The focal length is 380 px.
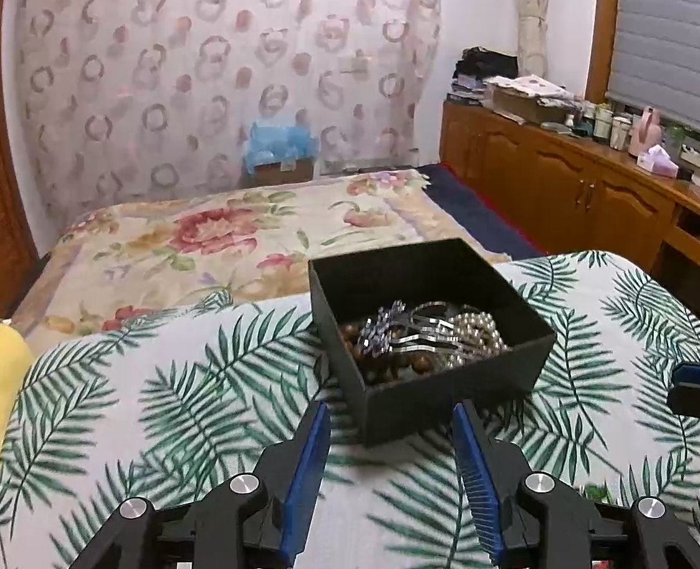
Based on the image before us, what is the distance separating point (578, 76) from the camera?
154.5 cm

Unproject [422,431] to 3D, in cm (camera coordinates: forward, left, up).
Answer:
(22.0, -4.3, -9.0)

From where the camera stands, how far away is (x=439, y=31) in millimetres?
1823

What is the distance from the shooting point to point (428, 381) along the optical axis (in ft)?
0.621

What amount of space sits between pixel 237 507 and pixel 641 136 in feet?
5.749

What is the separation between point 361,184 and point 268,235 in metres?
0.456

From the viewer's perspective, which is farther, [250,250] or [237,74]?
[237,74]

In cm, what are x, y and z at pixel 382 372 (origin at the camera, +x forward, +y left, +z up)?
(24.4, -2.1, -5.7)

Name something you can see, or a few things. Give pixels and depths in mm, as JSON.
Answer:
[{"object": "palm-print cloth", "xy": [207, 390], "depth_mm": 250}]

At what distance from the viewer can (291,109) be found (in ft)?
6.235

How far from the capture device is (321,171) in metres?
2.108

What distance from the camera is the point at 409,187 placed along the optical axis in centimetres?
136.3

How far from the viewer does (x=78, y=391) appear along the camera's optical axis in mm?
242

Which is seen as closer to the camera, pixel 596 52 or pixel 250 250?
pixel 250 250

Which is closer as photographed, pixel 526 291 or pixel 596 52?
pixel 526 291

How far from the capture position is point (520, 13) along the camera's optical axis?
5.278 ft

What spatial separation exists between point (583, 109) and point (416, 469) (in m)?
1.935

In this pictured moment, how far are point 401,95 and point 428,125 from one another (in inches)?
11.14
